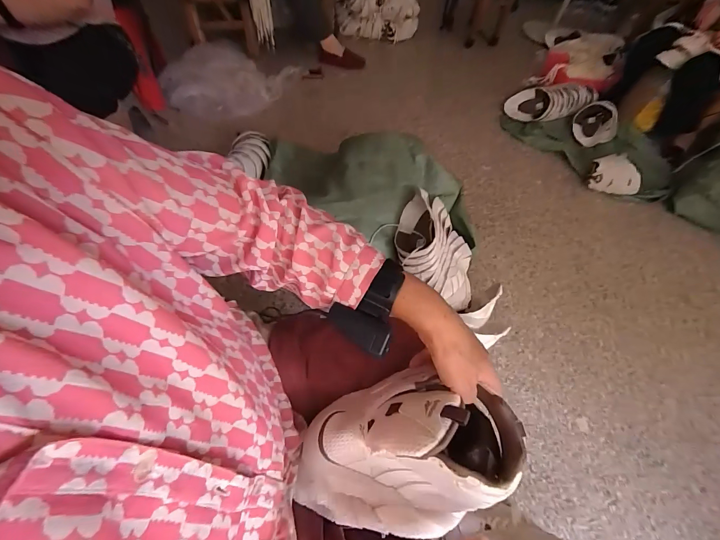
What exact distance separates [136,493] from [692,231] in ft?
6.058

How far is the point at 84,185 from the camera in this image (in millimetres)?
184

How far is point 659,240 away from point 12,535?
1.711 m

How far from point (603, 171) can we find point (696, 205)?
36.3 centimetres

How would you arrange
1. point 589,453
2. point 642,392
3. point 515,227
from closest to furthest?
point 589,453, point 642,392, point 515,227

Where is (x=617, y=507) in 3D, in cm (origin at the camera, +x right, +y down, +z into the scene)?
(60.2, 55.5, 75.3)

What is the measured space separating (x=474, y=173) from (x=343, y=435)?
1.207 meters

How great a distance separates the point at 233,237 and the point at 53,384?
162 mm

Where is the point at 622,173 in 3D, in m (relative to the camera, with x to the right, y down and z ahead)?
(1.002, -0.369, 1.229)

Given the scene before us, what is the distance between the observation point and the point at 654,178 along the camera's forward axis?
1.365m

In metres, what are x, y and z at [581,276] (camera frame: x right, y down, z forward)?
(0.758, 0.023, 1.102)

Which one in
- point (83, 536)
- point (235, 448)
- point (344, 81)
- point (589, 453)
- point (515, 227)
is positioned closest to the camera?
point (83, 536)

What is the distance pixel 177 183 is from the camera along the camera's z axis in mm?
239

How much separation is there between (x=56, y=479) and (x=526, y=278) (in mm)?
1161

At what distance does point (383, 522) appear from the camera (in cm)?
37.1

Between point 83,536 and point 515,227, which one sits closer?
point 83,536

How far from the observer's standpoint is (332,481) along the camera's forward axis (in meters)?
0.358

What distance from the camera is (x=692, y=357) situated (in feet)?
3.187

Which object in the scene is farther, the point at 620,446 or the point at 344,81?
the point at 344,81

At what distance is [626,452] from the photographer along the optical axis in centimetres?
82.3

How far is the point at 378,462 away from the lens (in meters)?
0.345

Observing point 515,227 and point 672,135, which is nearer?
point 515,227

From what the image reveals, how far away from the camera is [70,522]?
0.467 feet
